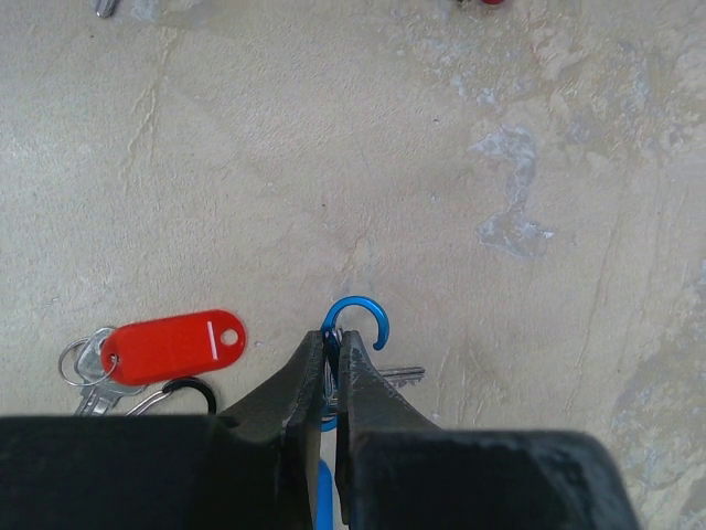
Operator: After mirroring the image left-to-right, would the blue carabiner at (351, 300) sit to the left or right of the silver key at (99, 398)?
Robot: left
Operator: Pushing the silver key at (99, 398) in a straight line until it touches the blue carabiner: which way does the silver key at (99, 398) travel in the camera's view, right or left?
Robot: right
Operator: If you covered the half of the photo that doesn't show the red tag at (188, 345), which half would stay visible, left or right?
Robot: left
